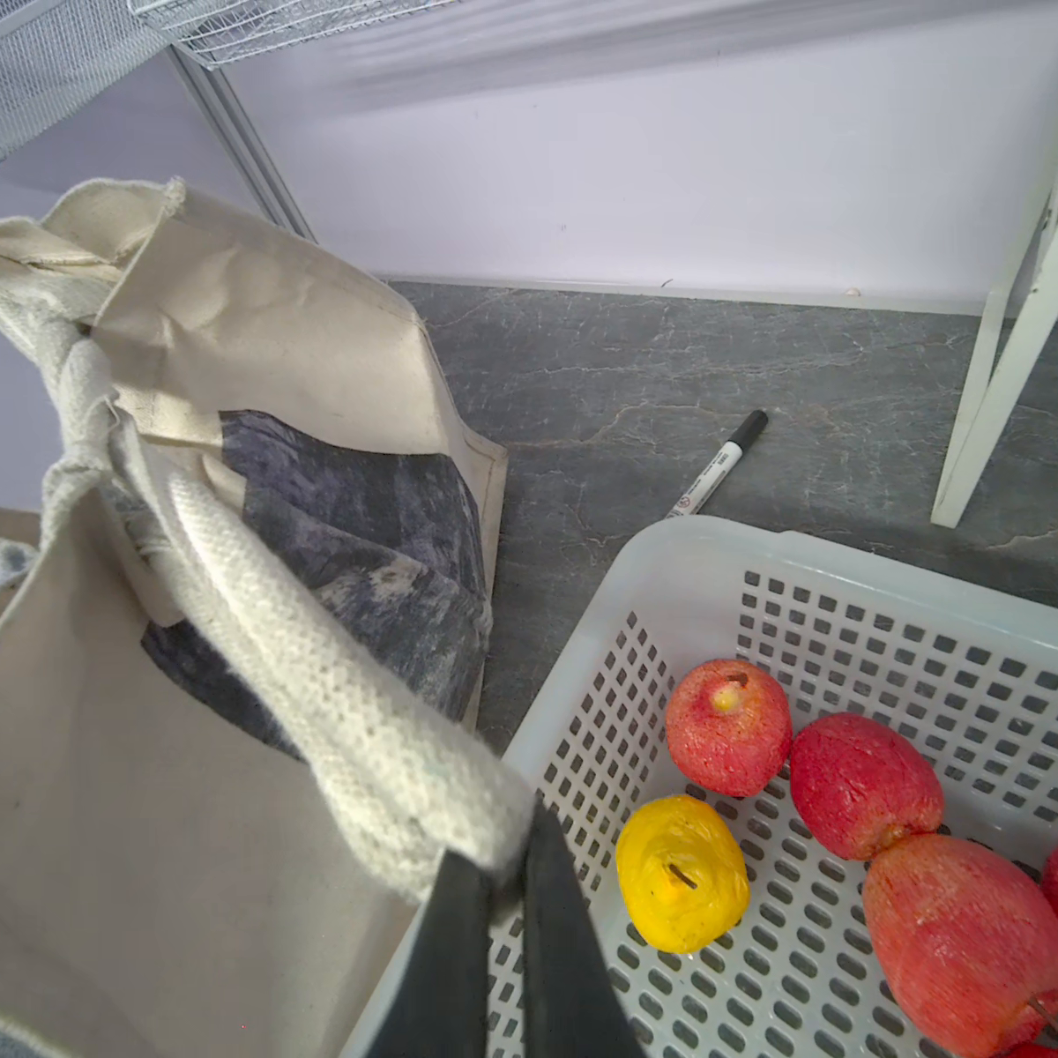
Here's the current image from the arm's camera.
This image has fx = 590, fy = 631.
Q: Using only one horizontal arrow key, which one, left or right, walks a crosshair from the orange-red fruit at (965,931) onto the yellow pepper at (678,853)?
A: Left
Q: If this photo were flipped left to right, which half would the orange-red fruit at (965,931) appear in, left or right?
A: Left
